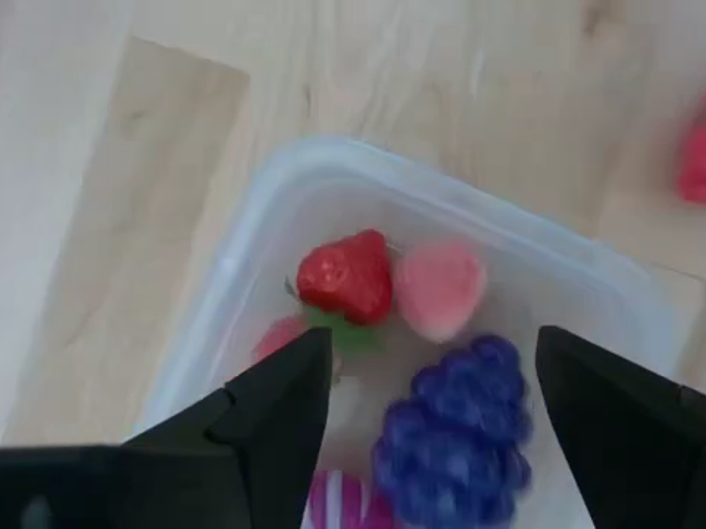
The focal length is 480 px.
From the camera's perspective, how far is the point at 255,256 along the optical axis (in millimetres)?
183

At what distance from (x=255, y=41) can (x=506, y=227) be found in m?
0.117

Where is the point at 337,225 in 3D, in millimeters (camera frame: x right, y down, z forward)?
(-5, -14, 179)

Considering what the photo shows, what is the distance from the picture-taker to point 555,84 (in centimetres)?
17.0

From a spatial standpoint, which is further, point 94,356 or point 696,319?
point 94,356

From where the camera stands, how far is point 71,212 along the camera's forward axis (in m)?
0.191

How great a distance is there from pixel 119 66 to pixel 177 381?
0.121 meters

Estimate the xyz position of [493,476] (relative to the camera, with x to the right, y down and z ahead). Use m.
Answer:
(0.041, 0.061, 0.133)

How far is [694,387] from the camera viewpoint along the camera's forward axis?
0.165 meters

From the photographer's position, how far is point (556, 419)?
0.093m

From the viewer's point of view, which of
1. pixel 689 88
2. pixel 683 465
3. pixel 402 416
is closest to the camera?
pixel 683 465

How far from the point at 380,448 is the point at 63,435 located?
5.08 inches

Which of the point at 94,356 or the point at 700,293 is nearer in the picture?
the point at 700,293

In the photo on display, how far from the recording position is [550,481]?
0.171 m

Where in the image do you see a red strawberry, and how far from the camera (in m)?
(347, 276), 0.150 m

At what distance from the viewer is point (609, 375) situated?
7.5 centimetres

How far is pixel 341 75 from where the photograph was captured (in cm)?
17.8

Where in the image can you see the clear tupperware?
[361,155]

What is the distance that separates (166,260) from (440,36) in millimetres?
133
